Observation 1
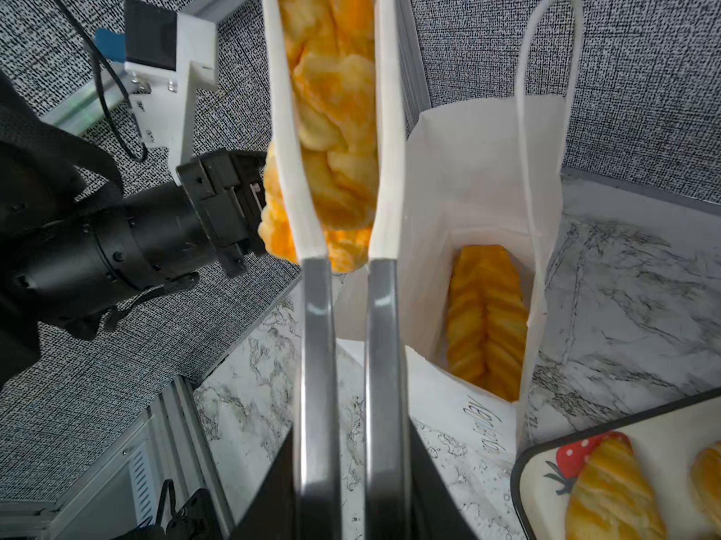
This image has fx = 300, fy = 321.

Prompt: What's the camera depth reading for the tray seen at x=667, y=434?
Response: about 30.2 cm

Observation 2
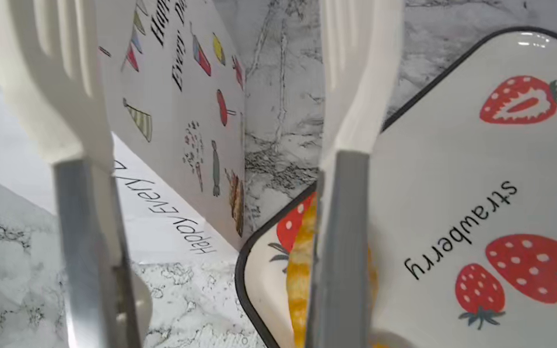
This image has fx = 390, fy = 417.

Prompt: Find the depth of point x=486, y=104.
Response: about 37.6 cm

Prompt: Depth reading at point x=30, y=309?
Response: about 39.4 cm

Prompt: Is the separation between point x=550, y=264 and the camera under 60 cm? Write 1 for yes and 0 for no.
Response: 1

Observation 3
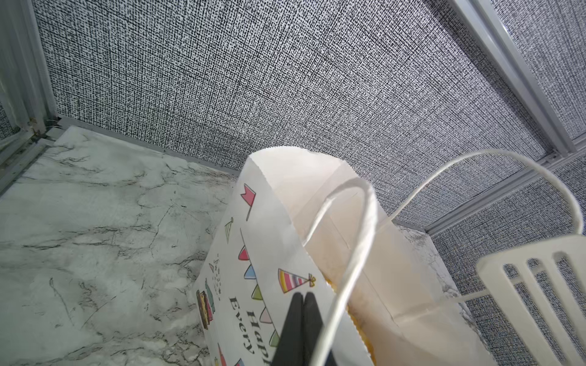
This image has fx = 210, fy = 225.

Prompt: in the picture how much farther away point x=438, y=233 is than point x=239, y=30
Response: about 51.7 cm

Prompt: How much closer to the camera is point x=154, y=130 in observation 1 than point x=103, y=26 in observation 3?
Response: 11.8 cm

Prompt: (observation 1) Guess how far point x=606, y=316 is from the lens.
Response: about 37.9 cm

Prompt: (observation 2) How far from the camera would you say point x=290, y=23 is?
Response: about 47.6 cm

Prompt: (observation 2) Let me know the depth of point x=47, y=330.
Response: about 38.0 cm

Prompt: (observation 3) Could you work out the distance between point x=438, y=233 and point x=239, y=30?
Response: about 94.6 cm

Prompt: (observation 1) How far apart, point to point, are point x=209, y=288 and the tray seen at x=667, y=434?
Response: about 65.0 cm

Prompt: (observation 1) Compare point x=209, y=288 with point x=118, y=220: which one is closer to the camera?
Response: point x=118, y=220

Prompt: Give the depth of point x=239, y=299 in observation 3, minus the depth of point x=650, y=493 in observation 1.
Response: -12.6 cm

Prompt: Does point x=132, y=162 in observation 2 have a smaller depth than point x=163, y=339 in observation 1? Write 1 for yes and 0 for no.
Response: 1

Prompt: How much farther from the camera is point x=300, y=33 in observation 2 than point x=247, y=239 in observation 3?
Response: 33.1 cm

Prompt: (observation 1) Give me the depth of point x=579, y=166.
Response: about 51.7 cm

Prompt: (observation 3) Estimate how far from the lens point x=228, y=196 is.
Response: about 43.6 cm

